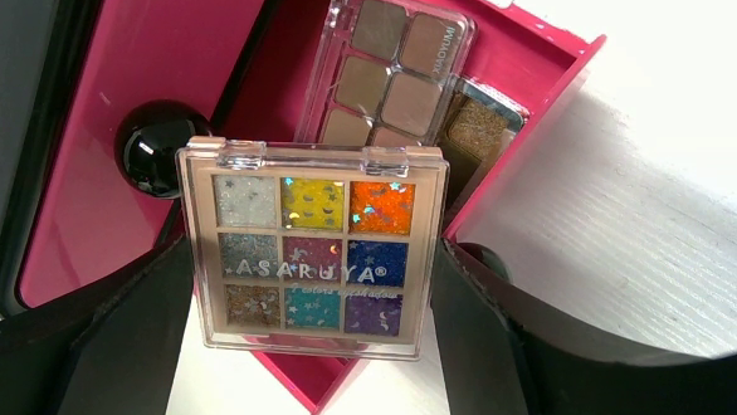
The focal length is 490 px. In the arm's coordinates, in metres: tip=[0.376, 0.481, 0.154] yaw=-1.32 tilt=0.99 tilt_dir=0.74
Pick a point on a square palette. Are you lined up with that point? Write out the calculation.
Square palette: at (313, 237)
Spot straight below the gripper: (314, 249)
Offset right in the picture ≈ 0.004 m
Offset up in the picture ≈ 0.005 m
Picture right, in the arm's axes = (cos(yaw), sin(yaw)) = (cos(-1.32), sin(-1.32)) = (0.248, -0.969)
Picture up, in the arm's axes = (-sin(yaw), cos(yaw)) = (0.969, 0.248)
Move = offset right × picture right + offset up × picture up = 0.004 × (0.248, -0.969) + 0.005 × (0.969, 0.248) = (0.006, -0.003) m
Goal = tip + move = (0.376, 0.481) + (0.006, -0.003) = (0.382, 0.478) m
Length of the move = √(0.006² + (-0.003)²) = 0.007 m
Lined up (within 0.02 m)? 0.007 < 0.02, so yes
